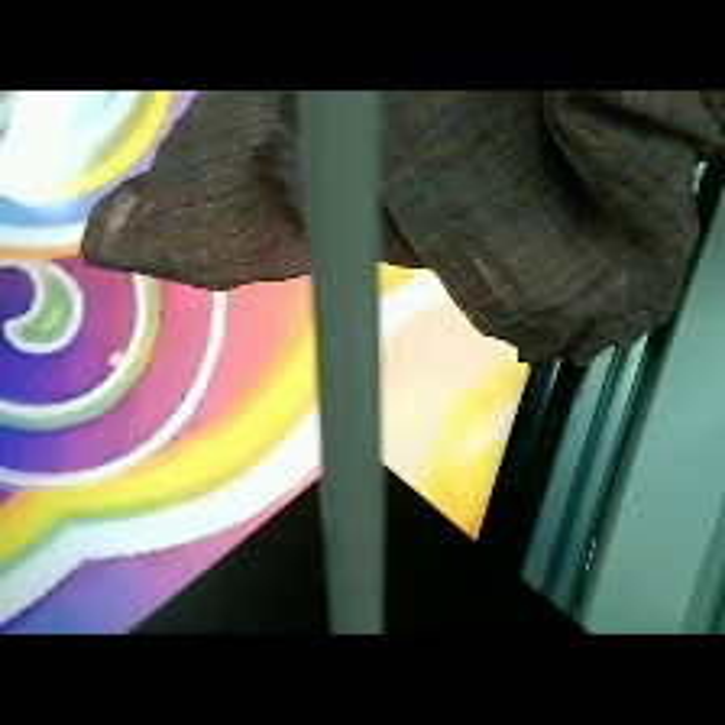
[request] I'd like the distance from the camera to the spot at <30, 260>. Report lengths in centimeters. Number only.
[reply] 42.0
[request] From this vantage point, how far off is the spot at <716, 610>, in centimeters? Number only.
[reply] 46.2
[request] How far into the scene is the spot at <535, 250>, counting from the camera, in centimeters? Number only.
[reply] 40.8
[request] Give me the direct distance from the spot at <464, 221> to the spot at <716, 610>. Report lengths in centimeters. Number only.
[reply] 27.8
